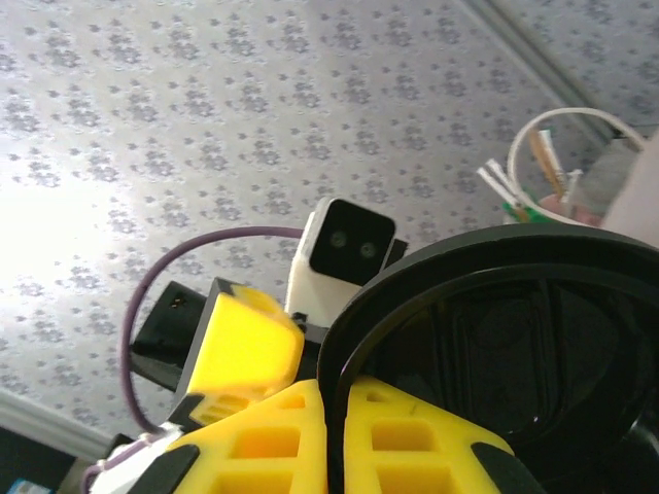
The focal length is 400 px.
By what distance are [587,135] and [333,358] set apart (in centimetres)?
87.0

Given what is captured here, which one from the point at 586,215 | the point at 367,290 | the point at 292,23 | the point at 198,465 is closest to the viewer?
the point at 198,465

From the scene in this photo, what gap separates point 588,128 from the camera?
2.469ft

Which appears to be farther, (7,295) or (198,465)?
(7,295)

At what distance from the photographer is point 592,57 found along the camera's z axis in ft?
2.095

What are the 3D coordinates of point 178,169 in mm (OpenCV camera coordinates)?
(-251, -129, 661)

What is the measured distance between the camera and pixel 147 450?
1.220 feet

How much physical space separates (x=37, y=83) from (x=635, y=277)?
30.63 inches

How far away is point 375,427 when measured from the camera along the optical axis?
0.070 meters

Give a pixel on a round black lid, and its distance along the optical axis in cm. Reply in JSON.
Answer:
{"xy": [515, 350], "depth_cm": 9.1}

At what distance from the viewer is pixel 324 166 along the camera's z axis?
2.284 ft

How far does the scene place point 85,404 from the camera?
721mm

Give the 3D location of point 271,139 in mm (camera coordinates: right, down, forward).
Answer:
(-100, -181, 674)

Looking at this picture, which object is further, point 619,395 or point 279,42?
point 279,42

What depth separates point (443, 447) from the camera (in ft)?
0.204

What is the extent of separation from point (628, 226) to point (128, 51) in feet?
2.250

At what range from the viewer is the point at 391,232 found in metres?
0.225

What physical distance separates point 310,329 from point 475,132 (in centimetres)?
63.6
